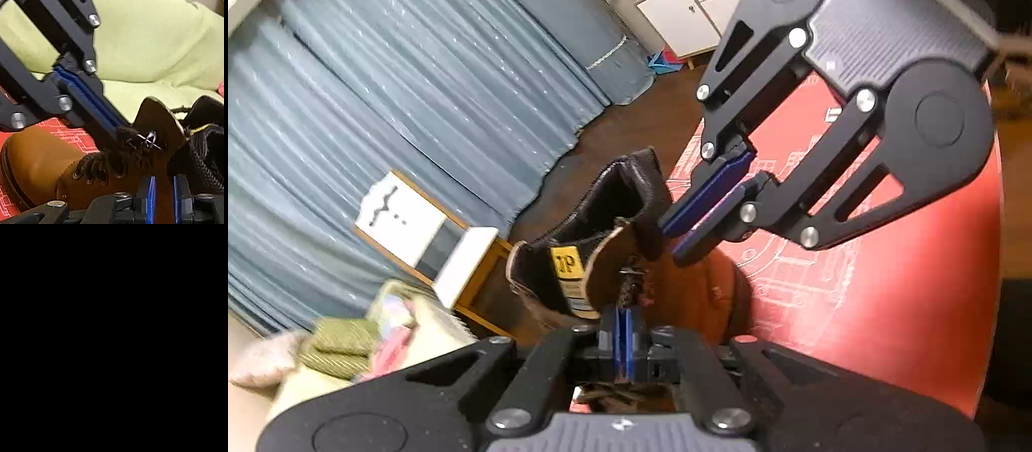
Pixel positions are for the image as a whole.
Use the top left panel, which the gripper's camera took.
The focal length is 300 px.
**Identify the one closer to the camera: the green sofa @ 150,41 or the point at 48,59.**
Should be the point at 48,59.

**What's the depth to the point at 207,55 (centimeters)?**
It's about 167.7 cm away.

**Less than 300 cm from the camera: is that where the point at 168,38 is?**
yes

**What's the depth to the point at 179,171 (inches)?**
Approximately 6.2 in.

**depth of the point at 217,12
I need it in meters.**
2.017 m or so.

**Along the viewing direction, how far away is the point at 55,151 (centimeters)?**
Approximately 30.4 cm.

